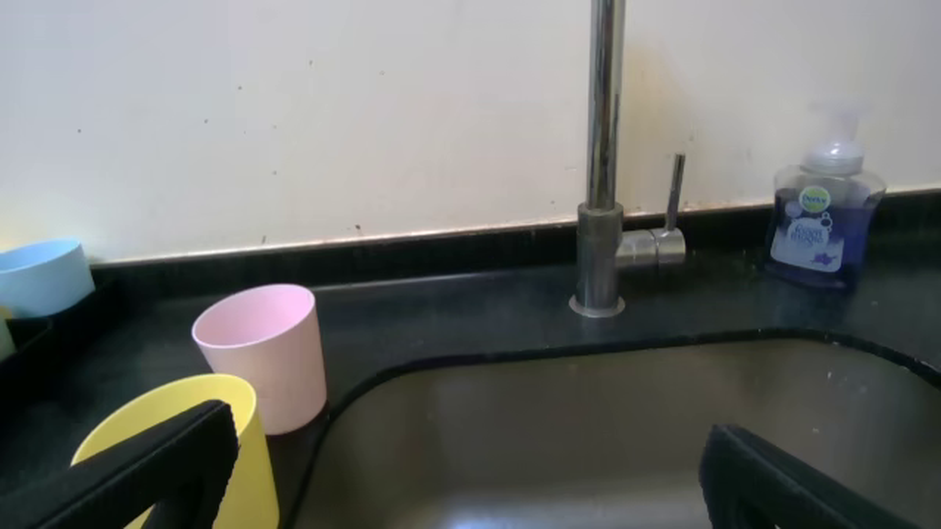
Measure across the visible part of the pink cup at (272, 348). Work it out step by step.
Actual span ≈ 10.1 cm
Edge pixels: (238, 293), (314, 415)
Span in the image = √((314 - 238)² + (415 - 293)²) = 144 px
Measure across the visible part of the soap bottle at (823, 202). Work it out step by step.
Actual span ≈ 17.9 cm
Edge pixels: (799, 283), (853, 107)
Span in the image = √((853 - 799)² + (283 - 107)²) = 184 px
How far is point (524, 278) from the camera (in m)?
0.492
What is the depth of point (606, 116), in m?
0.357
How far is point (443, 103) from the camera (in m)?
0.452
